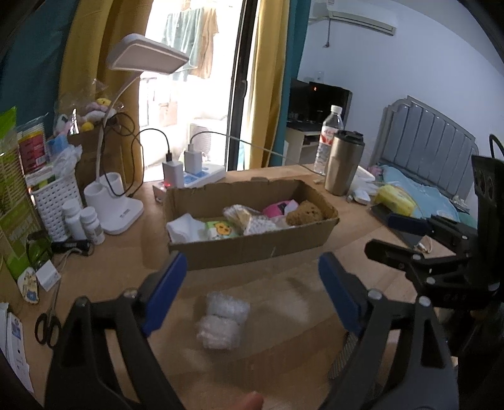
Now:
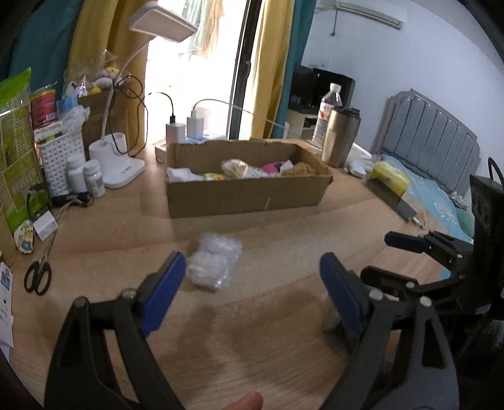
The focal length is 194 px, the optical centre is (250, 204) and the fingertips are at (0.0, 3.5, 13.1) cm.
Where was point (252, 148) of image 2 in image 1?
[254, 189]
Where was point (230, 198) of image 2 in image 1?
[234, 252]
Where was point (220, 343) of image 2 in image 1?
[233, 395]
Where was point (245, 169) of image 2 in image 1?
[249, 220]
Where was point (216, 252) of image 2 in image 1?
[225, 316]
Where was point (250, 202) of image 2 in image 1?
[255, 253]
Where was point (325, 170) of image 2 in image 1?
[331, 210]
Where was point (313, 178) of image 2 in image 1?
[320, 224]
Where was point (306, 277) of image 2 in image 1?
[314, 327]
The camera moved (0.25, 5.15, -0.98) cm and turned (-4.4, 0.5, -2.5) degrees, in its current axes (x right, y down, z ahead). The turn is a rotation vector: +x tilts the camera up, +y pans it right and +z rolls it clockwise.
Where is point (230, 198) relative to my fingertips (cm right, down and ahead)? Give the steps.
In image 1: (234, 252)
Lens distortion: small
With the camera's turn undone = (234, 252) rotated by (4.4, -0.5, 2.5) degrees = (231, 236)
Disparity in y = 236 − 198 = 38 px
Pixels from centre = 236 − 204 = 32 px
Depth = (focal length × move down − pixels from centre × move ahead) ÷ disparity = (194 × 5.15 − 32 × (-0.98)) ÷ 38 = (999.1 − (-31.36)) ÷ 38 = 1030.46 ÷ 38 = 27.1 cm
Right of the camera ≈ -2.9 cm
Down from the camera ≈ -0.7 cm
Offset = (right, down, depth) − fingertips = (-2.9, -0.7, 27.1) − (0.0, 3.5, 13.1) = (-2.9, -4.2, 14.0) cm
Between the fingers? no
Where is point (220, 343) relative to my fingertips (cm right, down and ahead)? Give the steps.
In image 1: (233, 395)
Lens distortion: too large to triangulate
Estimated depth ≈ 14.3 cm
Right of the camera ≈ -2.8 cm
Down from the camera ≈ 12.8 cm
Offset = (right, down, depth) − fingertips = (-2.8, 12.8, 14.3) − (0.0, 3.5, 13.1) = (-2.8, 9.3, 1.2) cm
Between the fingers? no
